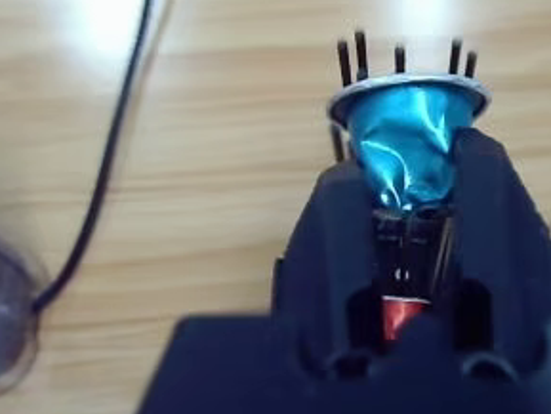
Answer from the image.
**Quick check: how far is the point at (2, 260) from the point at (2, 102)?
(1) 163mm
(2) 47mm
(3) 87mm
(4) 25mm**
(1) 163mm

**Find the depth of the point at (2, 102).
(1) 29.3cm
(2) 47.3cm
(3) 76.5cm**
(2) 47.3cm

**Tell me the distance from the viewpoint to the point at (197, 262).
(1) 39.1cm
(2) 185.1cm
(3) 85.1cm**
(1) 39.1cm

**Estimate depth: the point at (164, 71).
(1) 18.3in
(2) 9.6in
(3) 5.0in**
(1) 18.3in

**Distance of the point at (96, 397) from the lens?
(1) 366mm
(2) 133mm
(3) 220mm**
(1) 366mm

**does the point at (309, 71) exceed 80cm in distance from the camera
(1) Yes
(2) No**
(2) No

